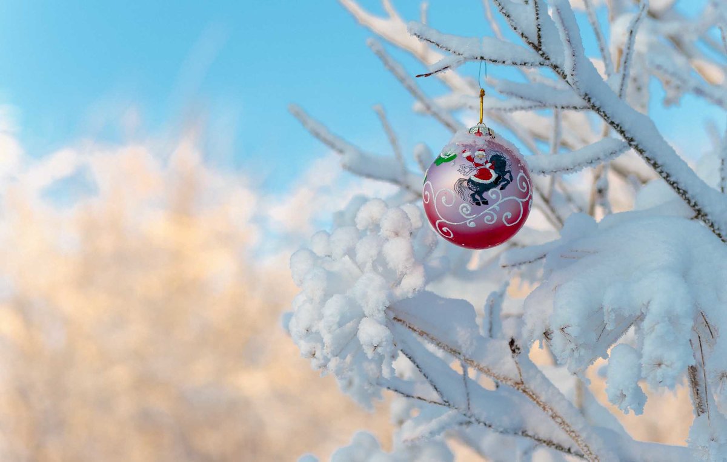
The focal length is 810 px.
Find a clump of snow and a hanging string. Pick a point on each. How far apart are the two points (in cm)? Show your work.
Clump of snow: pixel (625, 379), depth: about 48.0 cm
Hanging string: pixel (482, 93), depth: about 57.8 cm
Difference in the image plane: about 19.9 cm
Depth difference = 57.8 - 48.0 = 9.8 cm
Straight-line distance = sqrt(difference in the image plane^2 + depth difference^2) = sqrt(19.9^2 + 9.8^2) = 22.2 cm
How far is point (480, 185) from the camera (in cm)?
53.6
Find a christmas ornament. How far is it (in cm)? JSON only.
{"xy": [477, 188], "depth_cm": 53.7}
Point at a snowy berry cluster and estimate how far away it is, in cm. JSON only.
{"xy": [357, 292], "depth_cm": 51.9}
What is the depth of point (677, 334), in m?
0.48
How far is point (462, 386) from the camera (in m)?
0.60
